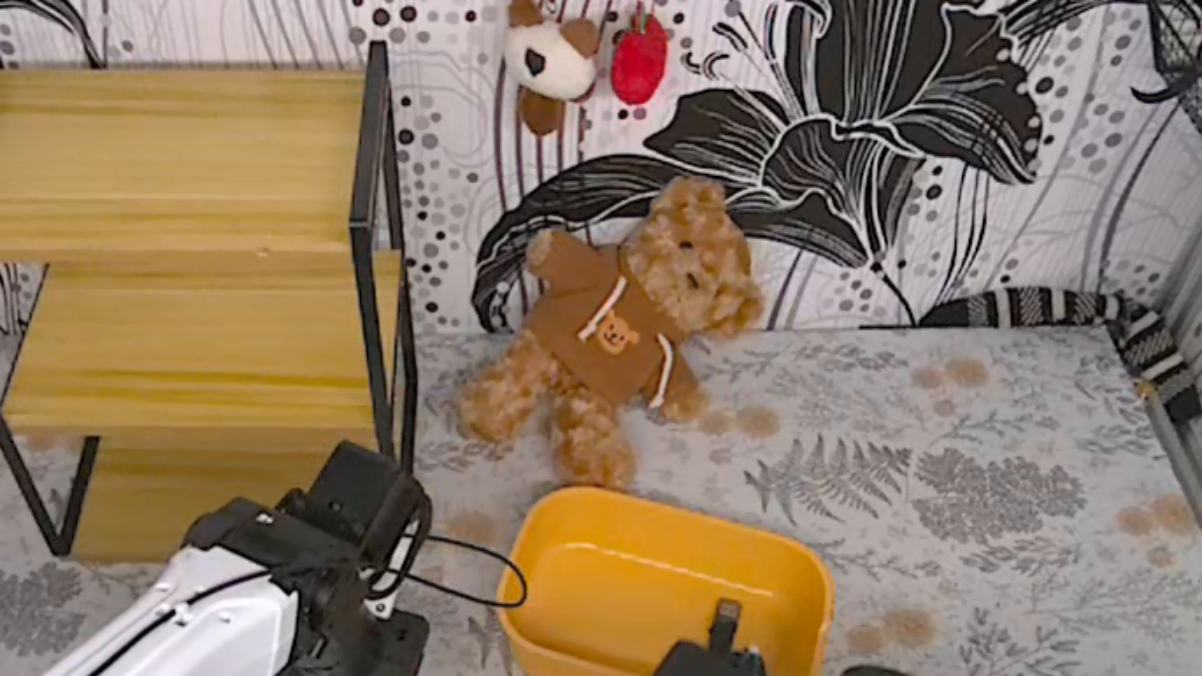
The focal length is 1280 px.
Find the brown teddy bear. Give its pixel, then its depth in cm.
(620, 332), 112.2 cm
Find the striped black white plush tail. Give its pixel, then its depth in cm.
(1151, 341), 122.9 cm
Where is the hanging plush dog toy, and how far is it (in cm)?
(553, 64), 96.2 cm
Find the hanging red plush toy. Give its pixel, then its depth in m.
(639, 55), 0.960 m
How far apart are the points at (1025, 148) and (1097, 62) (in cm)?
9.1
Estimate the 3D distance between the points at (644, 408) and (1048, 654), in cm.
39.2
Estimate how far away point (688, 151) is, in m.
1.121
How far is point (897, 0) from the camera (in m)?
1.018
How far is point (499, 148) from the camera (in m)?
1.121
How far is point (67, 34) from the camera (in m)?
1.024
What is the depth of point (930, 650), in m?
1.013
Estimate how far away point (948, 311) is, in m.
1.247
